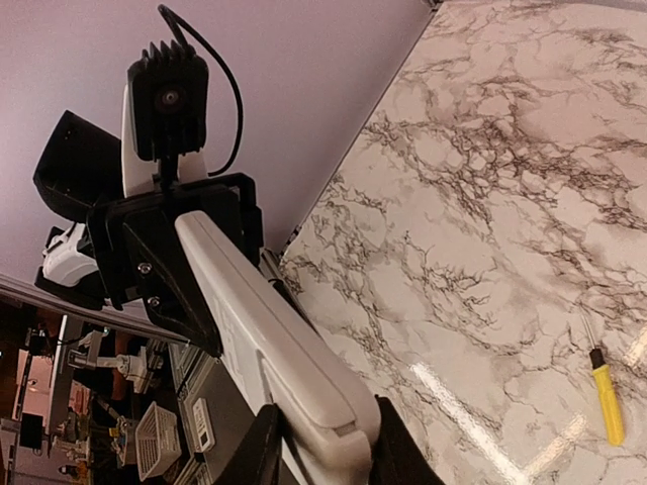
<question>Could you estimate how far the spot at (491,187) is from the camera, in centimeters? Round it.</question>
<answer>Maybe 42cm.</answer>
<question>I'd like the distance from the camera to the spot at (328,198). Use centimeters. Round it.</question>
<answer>69cm.</answer>
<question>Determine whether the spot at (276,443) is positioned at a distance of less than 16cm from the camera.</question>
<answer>yes</answer>
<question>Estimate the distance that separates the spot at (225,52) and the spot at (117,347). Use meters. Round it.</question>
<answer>I get 1.27m.</answer>
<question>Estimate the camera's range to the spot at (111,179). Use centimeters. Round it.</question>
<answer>Around 21cm.</answer>
